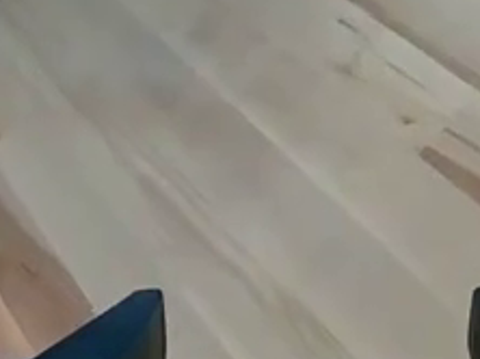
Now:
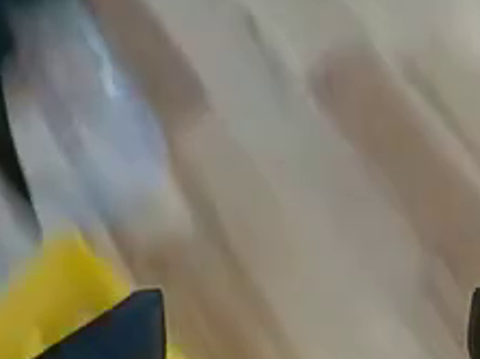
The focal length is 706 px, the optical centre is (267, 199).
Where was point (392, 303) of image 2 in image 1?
out of view
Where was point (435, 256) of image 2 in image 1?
out of view
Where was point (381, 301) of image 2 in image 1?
out of view
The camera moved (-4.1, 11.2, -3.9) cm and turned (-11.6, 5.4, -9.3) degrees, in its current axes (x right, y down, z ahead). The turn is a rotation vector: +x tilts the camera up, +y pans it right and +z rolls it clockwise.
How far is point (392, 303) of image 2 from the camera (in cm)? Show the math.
Match in image 1: out of view, so can't triangulate
Depth ≈ 33.1 cm
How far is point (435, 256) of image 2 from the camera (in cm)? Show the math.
Match in image 1: out of view, so can't triangulate
Depth ≈ 33.1 cm
